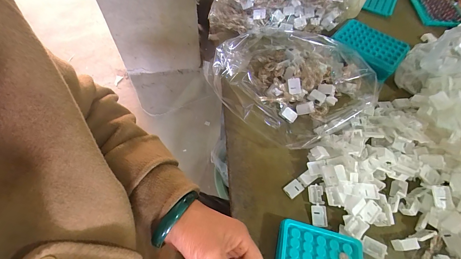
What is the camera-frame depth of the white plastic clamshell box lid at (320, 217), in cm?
32.7
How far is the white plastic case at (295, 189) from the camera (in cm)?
34.9
